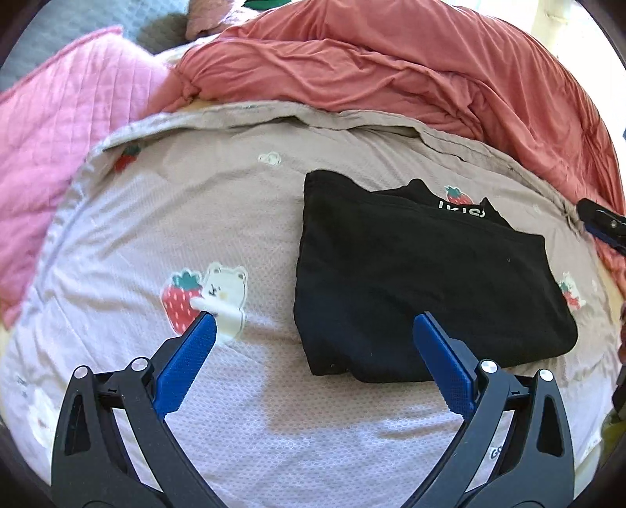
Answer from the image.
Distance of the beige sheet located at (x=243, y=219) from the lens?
26.4 cm.
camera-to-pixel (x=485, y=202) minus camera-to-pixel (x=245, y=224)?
4.7 cm.
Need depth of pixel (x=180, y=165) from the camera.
29.7 cm.
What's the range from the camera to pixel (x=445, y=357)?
7.7 cm.
